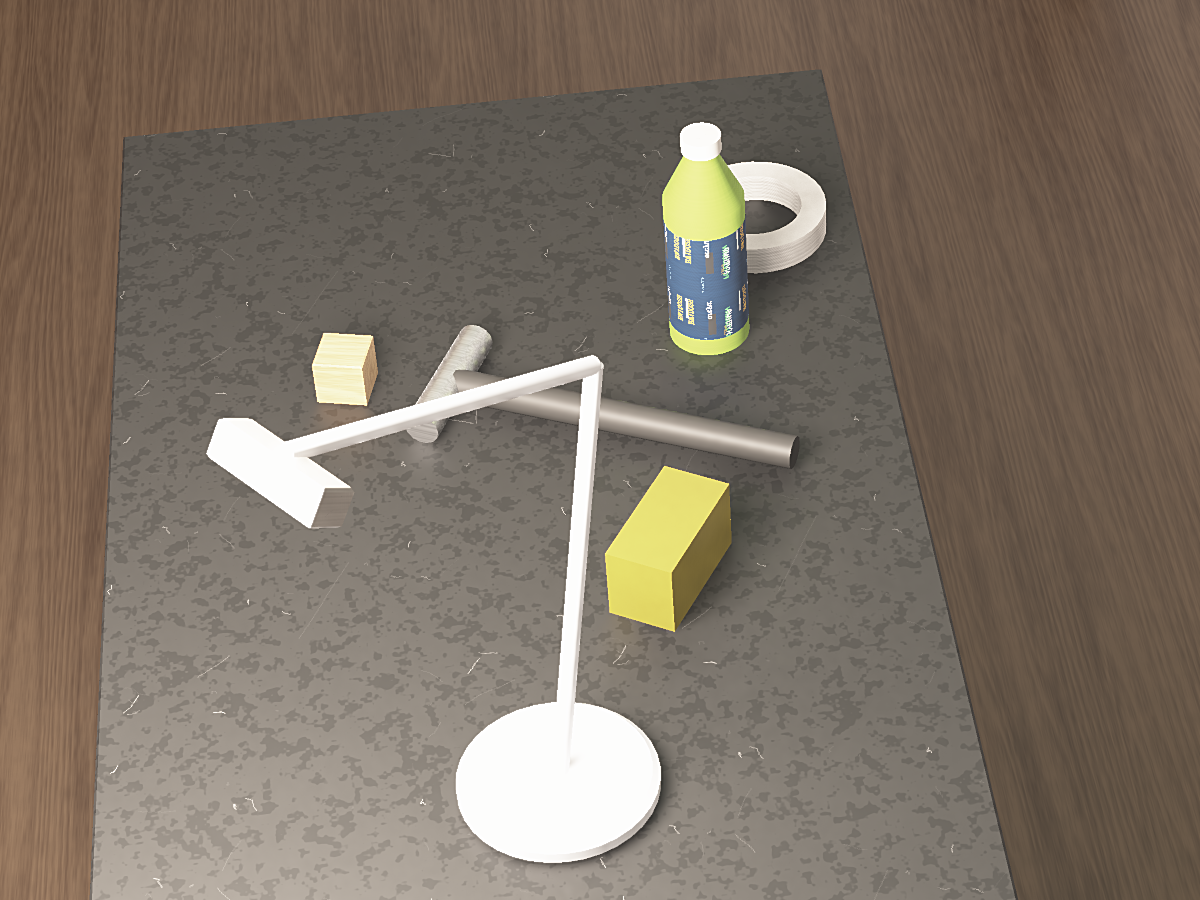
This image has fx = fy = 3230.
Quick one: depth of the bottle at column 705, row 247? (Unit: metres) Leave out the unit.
2.41

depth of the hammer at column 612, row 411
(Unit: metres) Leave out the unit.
2.40

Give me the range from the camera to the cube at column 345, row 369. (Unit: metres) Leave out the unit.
2.44

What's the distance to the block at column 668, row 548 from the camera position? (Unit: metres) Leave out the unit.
2.24

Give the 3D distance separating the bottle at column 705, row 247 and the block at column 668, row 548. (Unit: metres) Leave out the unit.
0.28

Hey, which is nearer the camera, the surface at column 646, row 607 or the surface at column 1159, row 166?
surface at column 646, row 607

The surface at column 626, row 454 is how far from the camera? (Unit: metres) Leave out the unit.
2.40

